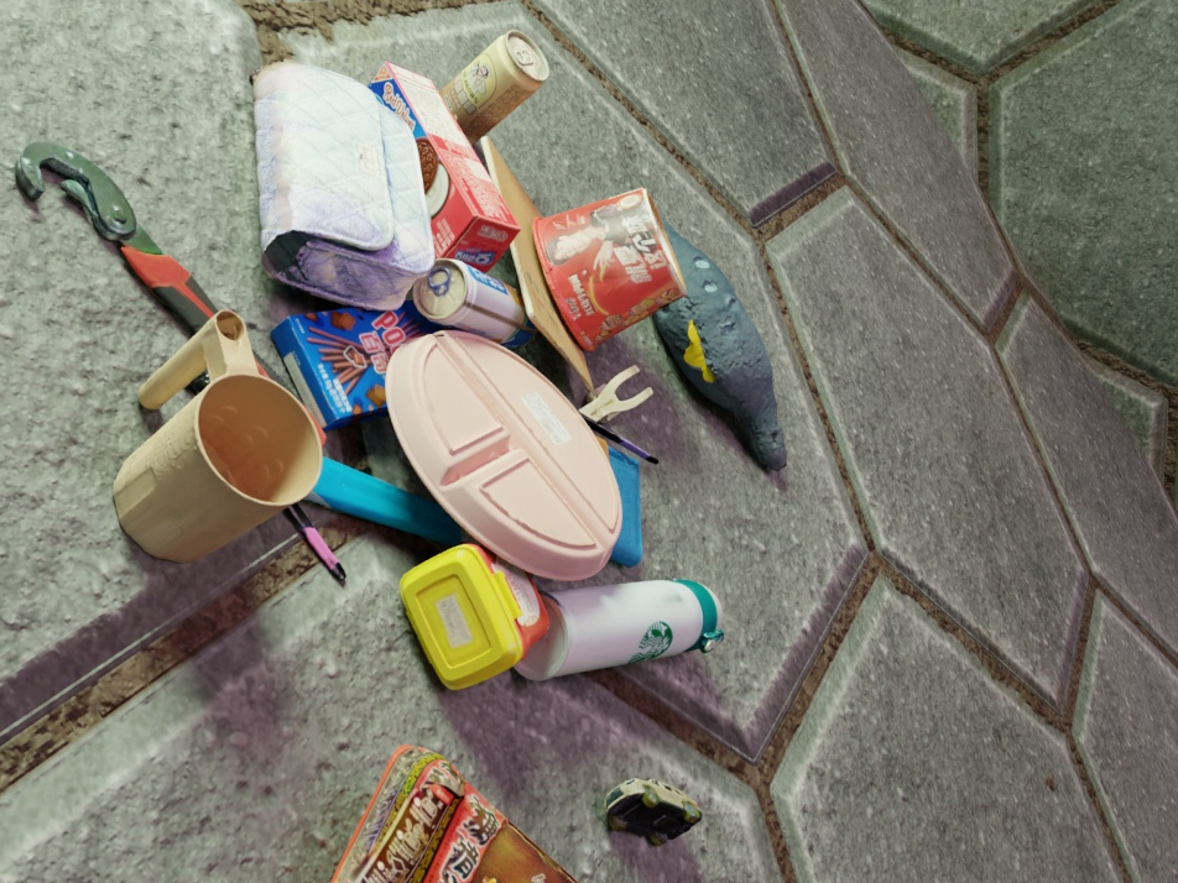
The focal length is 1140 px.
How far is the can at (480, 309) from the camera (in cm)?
94.1
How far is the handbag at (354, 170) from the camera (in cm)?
87.8
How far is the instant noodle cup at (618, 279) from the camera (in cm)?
106.2
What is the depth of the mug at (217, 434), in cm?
68.0
